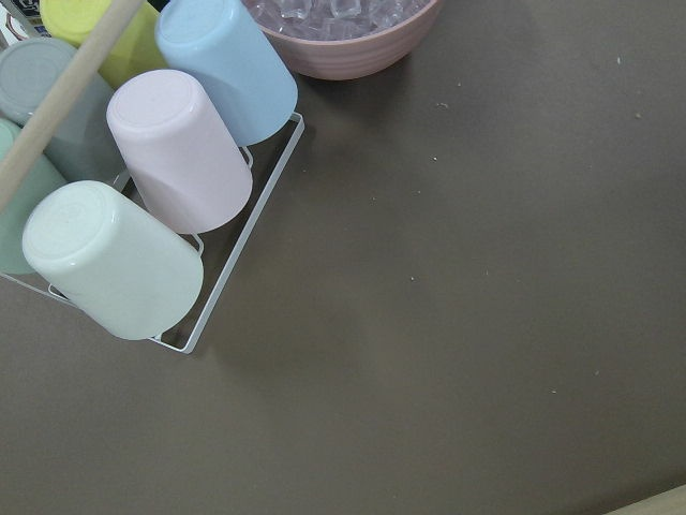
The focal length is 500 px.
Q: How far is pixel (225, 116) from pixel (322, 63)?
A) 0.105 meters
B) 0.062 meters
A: A)
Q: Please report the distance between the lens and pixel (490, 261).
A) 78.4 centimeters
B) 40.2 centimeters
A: B)
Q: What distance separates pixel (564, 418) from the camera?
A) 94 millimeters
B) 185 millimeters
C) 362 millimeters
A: C)
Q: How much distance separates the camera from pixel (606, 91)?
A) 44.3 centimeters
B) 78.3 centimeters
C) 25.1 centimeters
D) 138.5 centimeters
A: A)
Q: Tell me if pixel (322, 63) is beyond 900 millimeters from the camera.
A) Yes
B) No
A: B)
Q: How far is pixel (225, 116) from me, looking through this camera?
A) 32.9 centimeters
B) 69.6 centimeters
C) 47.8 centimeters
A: A)
